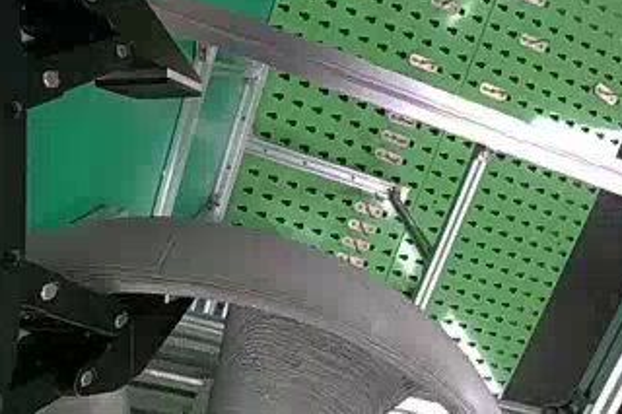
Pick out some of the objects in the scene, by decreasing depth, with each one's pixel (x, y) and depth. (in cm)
- green perforated pegboard: [308, 208]; 109.5 cm
- aluminum profile frame: [378, 187]; 106.6 cm
- aluminum profile frame: [255, 76]; 95.4 cm
- aluminum profile frame: [448, 238]; 67.0 cm
- aluminum profile frame: [185, 127]; 59.5 cm

